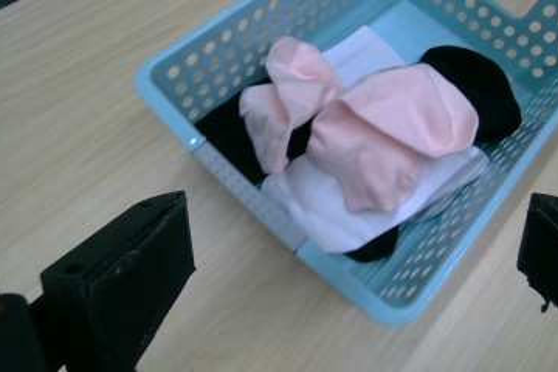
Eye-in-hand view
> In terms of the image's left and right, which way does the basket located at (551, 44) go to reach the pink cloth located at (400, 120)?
left
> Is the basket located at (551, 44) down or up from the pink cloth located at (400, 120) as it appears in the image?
up
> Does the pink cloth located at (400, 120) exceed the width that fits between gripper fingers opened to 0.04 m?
yes
